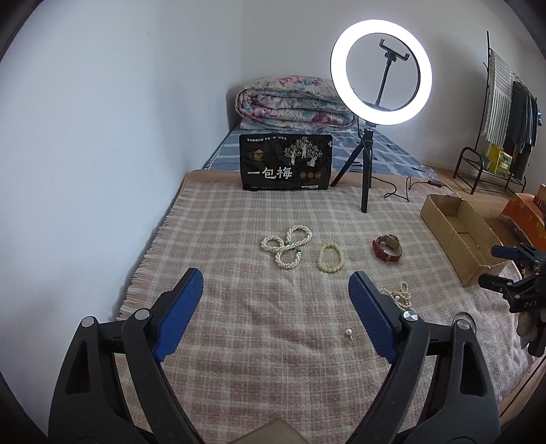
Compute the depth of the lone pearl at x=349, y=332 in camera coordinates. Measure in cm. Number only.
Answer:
24.7
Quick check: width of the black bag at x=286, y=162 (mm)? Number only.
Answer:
146
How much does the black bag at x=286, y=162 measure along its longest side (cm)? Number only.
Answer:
23.6
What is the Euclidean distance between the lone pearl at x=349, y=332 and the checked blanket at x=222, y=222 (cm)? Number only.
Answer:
32.3
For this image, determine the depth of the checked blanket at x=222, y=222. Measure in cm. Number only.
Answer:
43.8
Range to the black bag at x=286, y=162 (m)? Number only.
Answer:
0.517
